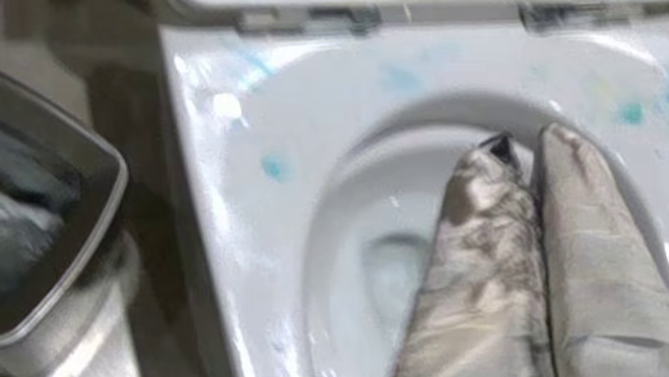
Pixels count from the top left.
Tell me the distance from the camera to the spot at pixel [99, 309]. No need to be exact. 91 cm
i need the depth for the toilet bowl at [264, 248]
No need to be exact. 55 cm
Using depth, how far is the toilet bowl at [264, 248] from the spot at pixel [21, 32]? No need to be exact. 63 cm
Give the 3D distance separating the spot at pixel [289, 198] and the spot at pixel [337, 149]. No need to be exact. 5 cm
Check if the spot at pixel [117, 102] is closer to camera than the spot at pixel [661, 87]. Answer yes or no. no
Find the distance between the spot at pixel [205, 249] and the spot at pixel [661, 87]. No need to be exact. 38 cm
